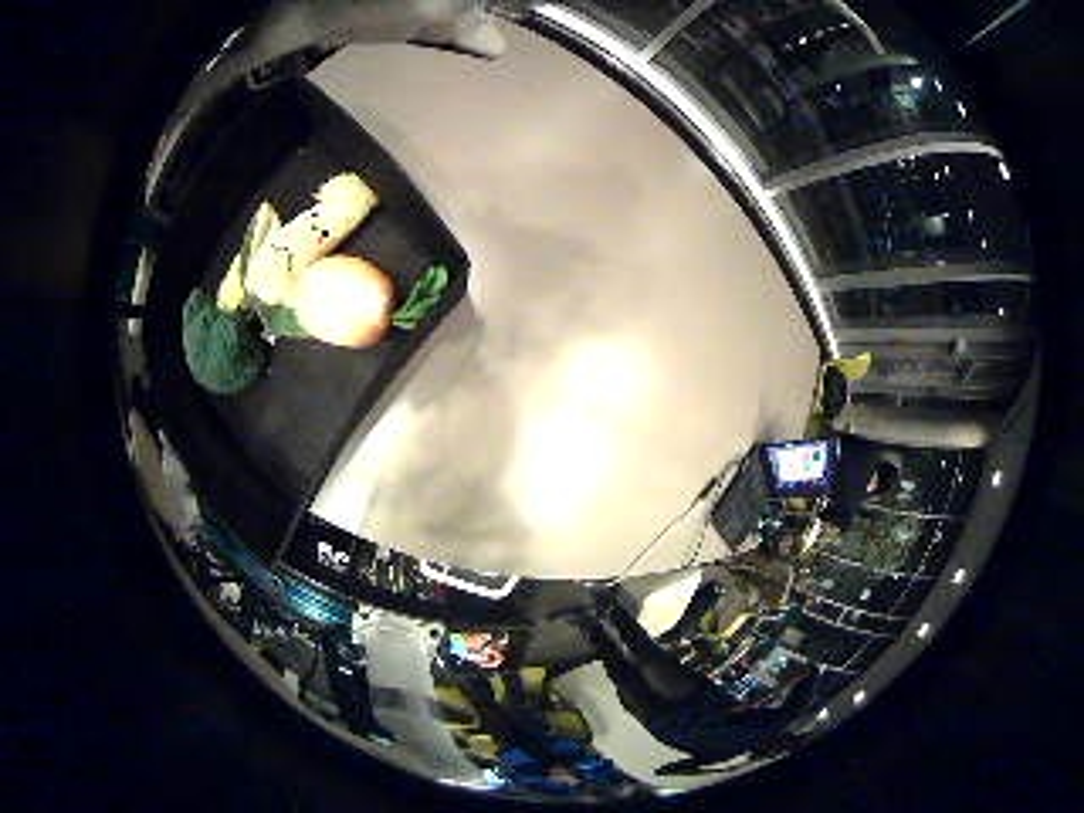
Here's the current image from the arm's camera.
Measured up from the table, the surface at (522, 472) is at 0.0 cm.
